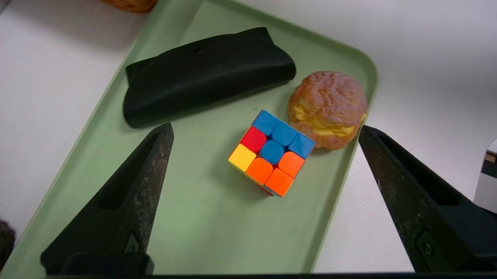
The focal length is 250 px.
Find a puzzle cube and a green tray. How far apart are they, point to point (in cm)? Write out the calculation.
Puzzle cube: at (271, 151), depth ~ 21.3 cm
Green tray: at (228, 231), depth ~ 25.3 cm
Offset across the image ~ 9.1 cm
Depth offset = 25.3 - 21.3 = 4.0 cm
Distance = sqrt(offset across the image**2 + depth offset**2) = sqrt(9.1**2 + 4.0**2) = 9.9 cm
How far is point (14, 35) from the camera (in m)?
0.291
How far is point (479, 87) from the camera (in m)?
0.287
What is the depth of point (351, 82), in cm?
22.5
